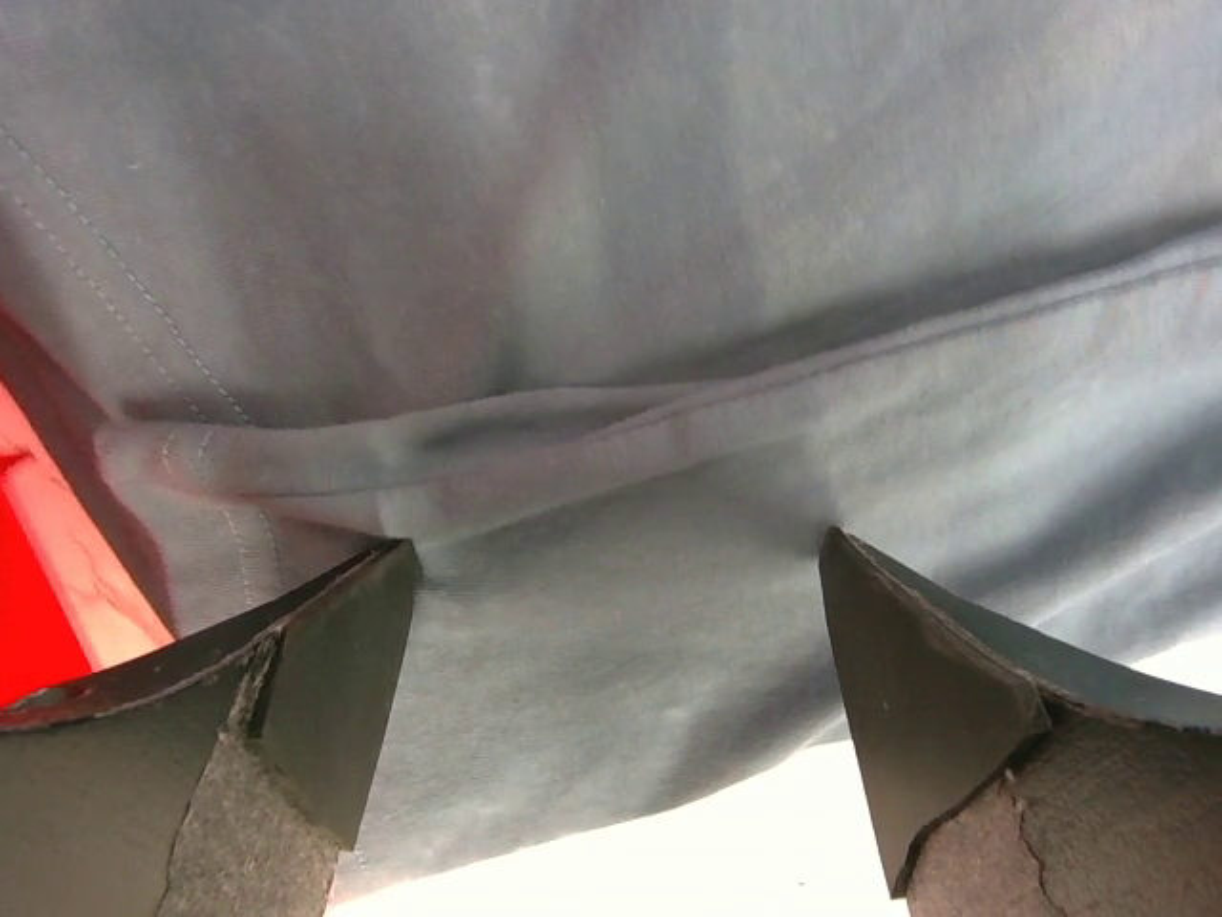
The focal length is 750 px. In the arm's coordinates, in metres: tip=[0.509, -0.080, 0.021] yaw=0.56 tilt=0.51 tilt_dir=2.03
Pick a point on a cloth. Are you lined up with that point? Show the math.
Cloth: at (587, 297)
Spot straight below the gripper: (612, 549)
Error right in the image ≈ -0.004 m
Error up in the image ≈ 0.051 m
Image right, in the arm's axes = (cos(yaw), sin(yaw)) = (cos(0.56), sin(0.56)) = (0.847, 0.531)
Image up, in the arm's axes = (-sin(yaw), cos(yaw)) = (-0.531, 0.847)
Move = error right · image right + error up · image up = -0.004 · (0.847, 0.531) + 0.051 · (-0.531, 0.847) = (-0.030, 0.041) m
Goal = tip + move = (0.509, -0.080) + (-0.030, 0.041) = (0.479, -0.039) m
Length of the move = √((-0.030)² + 0.041²) = 0.051 m
Lined up (within 0.02 m)? 0.051 ≥ 0.02, so no
